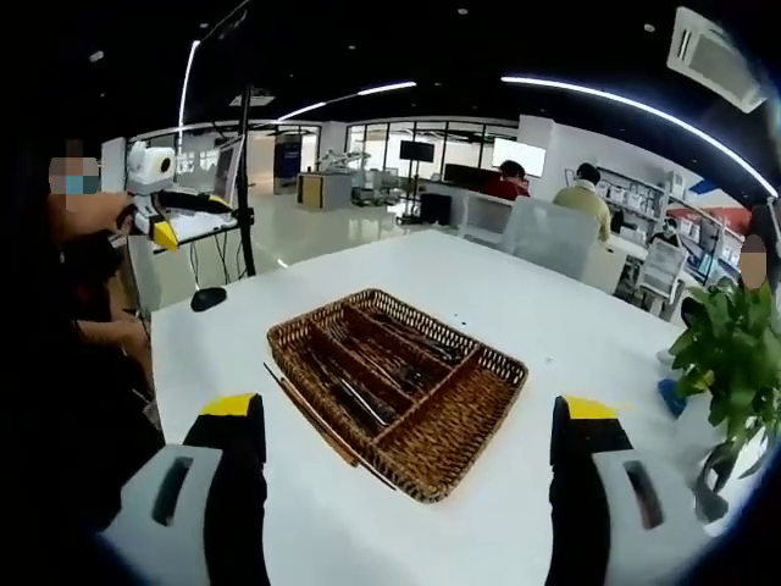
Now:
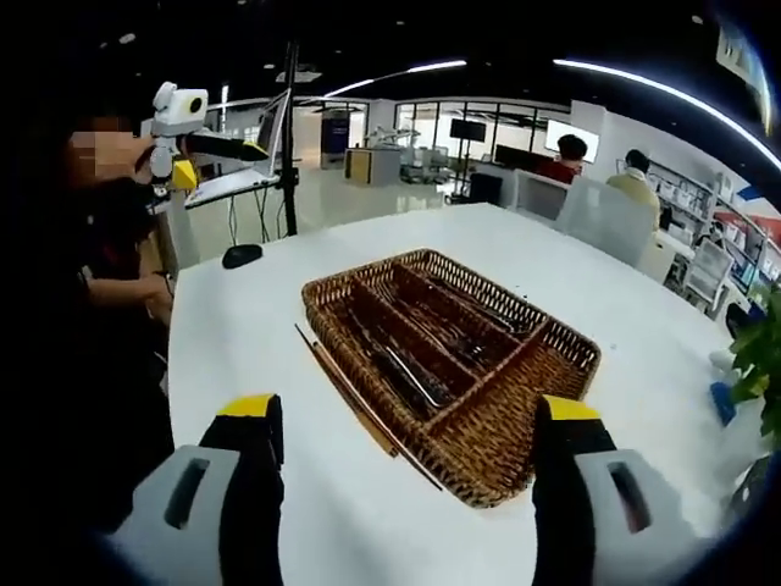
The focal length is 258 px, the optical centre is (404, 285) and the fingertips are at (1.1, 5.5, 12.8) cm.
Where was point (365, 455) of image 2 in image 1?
[332, 467]
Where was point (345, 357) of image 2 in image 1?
[308, 389]
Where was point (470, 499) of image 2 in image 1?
[417, 496]
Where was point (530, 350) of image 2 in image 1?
[464, 373]
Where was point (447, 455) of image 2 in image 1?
[393, 461]
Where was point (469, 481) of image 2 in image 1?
[411, 480]
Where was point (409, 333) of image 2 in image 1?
[358, 367]
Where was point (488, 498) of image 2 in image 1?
[428, 492]
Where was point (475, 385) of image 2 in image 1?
[412, 406]
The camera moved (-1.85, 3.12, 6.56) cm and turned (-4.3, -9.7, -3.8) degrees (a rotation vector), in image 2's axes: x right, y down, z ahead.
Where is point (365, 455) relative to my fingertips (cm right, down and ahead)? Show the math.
In image 1: (332, 467)
Lens distortion: too large to triangulate
Estimated depth ~ 20.2 cm
Right of the camera ~ -3.7 cm
Down from the camera ~ 16.1 cm
Offset = (right, down, depth) - fingertips = (-3.7, 16.1, 20.2) - (1.1, 5.5, 12.8) = (-4.8, 10.6, 7.4) cm
If I closed now, would that point be between the fingertips? no
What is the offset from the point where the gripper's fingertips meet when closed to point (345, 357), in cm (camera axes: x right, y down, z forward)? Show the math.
In image 1: (308, 389)
Lens distortion: too large to triangulate
Estimated depth ~ 26.6 cm
Right of the camera ~ -6.4 cm
Down from the camera ~ 7.8 cm
Offset = (right, down, depth) - fingertips = (-6.4, 7.8, 26.6) - (1.1, 5.5, 12.8) = (-7.5, 2.3, 13.8) cm
If I closed now, would that point be between the fingertips? no
